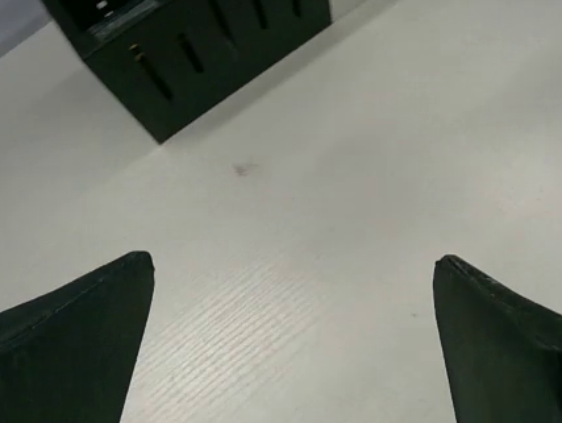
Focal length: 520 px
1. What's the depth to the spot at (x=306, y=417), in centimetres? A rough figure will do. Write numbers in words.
thirty-six centimetres
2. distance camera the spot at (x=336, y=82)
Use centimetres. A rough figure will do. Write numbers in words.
forty-four centimetres
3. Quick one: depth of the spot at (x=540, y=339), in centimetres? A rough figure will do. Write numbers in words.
eight centimetres
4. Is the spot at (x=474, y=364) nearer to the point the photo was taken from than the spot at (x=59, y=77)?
yes
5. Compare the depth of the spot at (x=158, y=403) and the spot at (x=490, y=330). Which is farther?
the spot at (x=158, y=403)
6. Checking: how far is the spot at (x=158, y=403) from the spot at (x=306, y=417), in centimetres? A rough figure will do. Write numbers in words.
eleven centimetres
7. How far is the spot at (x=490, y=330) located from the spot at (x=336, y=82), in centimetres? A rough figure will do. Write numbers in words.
thirty-six centimetres
